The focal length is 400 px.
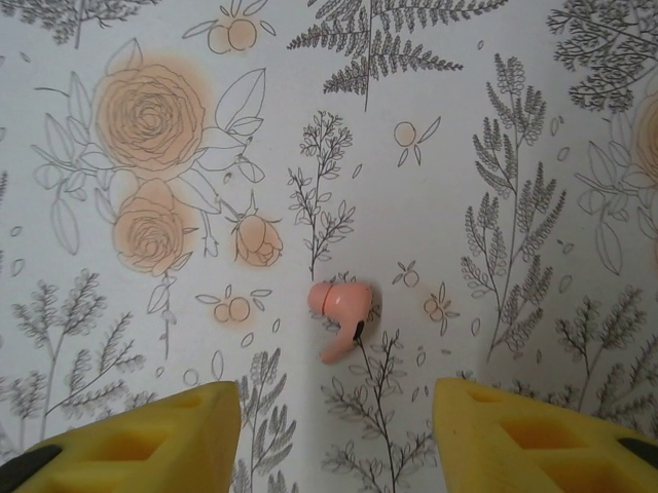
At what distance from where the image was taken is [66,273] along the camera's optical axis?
146mm

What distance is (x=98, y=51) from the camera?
13.9 cm

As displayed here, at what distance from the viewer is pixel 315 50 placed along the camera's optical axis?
140 mm

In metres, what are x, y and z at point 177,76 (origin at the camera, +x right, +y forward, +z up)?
(-0.055, 0.140, 0.060)

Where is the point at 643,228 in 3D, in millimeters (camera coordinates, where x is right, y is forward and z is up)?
(116, 147, 7)

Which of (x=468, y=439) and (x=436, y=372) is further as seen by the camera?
(x=436, y=372)

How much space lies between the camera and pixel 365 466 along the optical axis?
0.154m

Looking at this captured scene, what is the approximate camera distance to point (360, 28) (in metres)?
0.140

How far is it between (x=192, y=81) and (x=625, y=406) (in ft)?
0.664

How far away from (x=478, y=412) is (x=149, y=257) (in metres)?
0.122

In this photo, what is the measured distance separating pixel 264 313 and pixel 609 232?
5.16 inches

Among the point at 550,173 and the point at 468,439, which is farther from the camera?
the point at 550,173

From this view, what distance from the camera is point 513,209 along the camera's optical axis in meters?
0.146

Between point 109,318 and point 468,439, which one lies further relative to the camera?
point 109,318

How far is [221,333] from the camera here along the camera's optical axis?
5.86 inches

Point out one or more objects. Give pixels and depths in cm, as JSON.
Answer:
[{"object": "loose earbud", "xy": [337, 307], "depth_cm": 13.6}]

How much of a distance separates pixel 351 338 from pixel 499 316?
0.190 ft

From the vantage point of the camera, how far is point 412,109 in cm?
14.2
